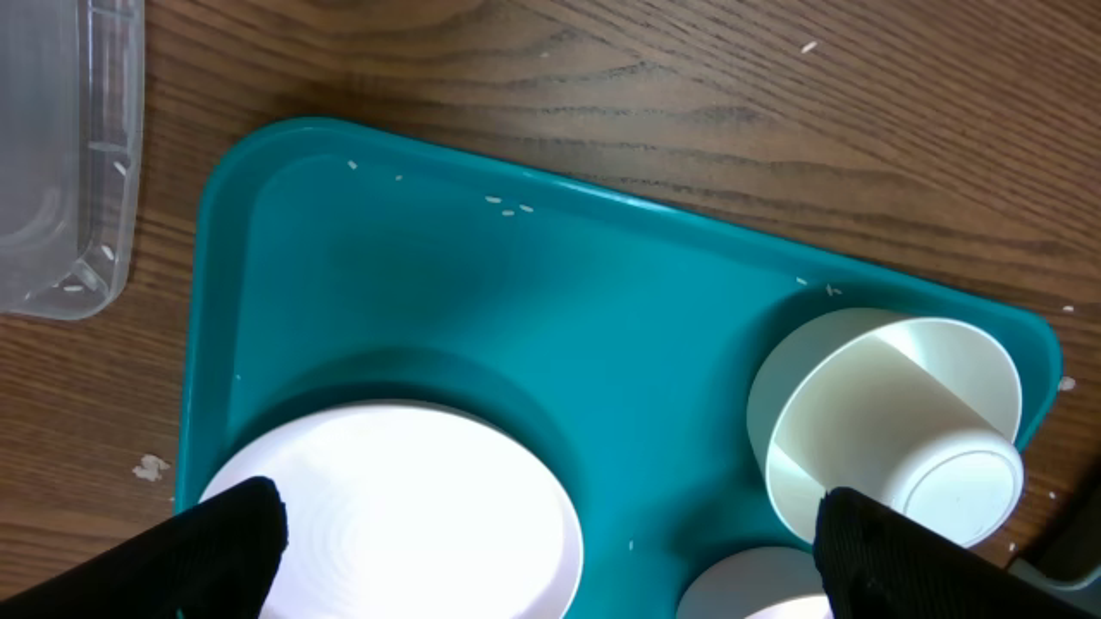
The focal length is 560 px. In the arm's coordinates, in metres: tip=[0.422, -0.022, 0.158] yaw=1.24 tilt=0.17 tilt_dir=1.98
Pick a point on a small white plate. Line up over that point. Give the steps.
Small white plate: at (434, 525)
Going straight down, the gripper lands at: (505, 265)
Error right in the image ≈ -0.039 m
Error up in the image ≈ -0.137 m
Image right, in the arm's axes = (cos(yaw), sin(yaw)) = (cos(1.24), sin(1.24)) = (0.325, 0.946)
Image up, in the arm's axes = (-sin(yaw), cos(yaw)) = (-0.946, 0.325)
Move = error right * image right + error up * image up = -0.039 * (0.325, 0.946) + (-0.137) * (-0.946, 0.325) = (0.117, -0.081) m
Target = tip + move = (0.422, -0.022) + (0.117, -0.081) = (0.539, -0.103) m
Distance to move = sqrt(0.117^2 + (-0.081)^2) = 0.142 m
Lined up already (within 0.02 m)? 0.142 >= 0.02, so no
